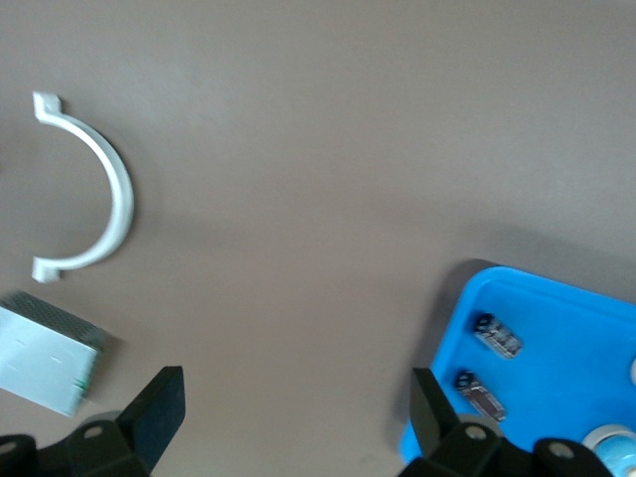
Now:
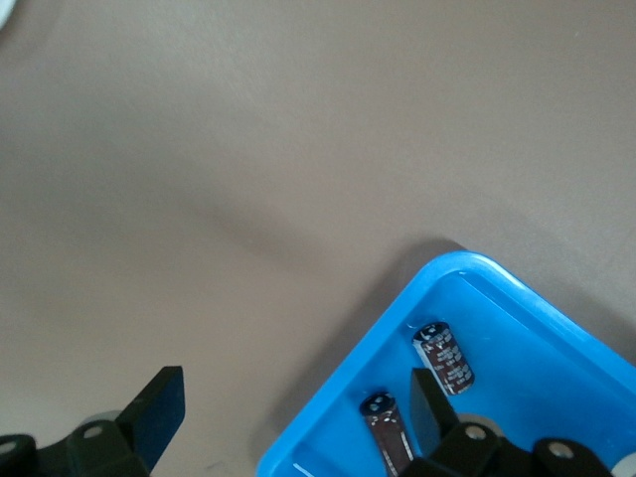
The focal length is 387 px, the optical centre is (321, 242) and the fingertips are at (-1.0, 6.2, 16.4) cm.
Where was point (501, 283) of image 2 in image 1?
[523, 280]
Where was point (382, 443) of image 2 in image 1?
[478, 404]
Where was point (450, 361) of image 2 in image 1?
[503, 338]
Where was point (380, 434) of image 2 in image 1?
[474, 398]
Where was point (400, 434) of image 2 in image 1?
[486, 395]
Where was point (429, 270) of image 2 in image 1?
[471, 285]
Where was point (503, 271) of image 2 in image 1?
[521, 273]
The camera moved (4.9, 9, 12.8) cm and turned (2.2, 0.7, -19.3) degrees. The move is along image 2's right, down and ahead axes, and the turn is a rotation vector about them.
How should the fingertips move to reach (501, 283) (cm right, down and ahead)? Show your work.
Match in image 1: (523, 280)
Lens distortion: small
Corrected for the turn = (523, 280) rotated by (-2.2, -0.7, 19.3) degrees = (492, 359)
Shift in y = 359 - 283 = 76 px
Pixels from centre = 359 - 242 = 117 px
Depth = (focal length × move down - pixels from centre × move ahead) / shift = (387 × 9 - 117 × 12.8) / 76 = (3483 - 1497.6) / 76 = 1985.4 / 76 = 26.1 cm
Right of the camera ≈ 12.3 cm
Down from the camera ≈ 2.8 cm
From the fingertips = (right, down, depth) - fingertips = (12.3, 2.8, 26.1) - (-1.0, 6.2, 16.4) = (13.3, -3.4, 9.7) cm
Between the fingers? no
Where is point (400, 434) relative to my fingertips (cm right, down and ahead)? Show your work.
Match in image 1: (486, 395)
Lens distortion: small
Corrected for the turn = (486, 395) rotated by (-2.2, -0.7, 19.3) degrees = (420, 458)
Shift in y = 458 - 434 = 24 px
Pixels from centre = 458 - 242 = 216 px
Depth = (focal length × move down - pixels from centre × move ahead) / shift = (387 × 9 - 216 × 12.8) / 24 = (3483 - 2764.8) / 24 = 718.2 / 24 = 29.9 cm
Right of the camera = (x - centre x) × depth / focal length = (400 - 321) × 29.9 / 387 = 6.1 cm
Down from the camera = (y - centre y) × depth / focal length = (434 - 242) × 29.9 / 387 = 14.8 cm
From the fingertips = (right, down, depth) - fingertips = (6.1, 14.8, 29.9) - (-1.0, 6.2, 16.4) = (7.1, 8.6, 13.5) cm
Between the fingers? no
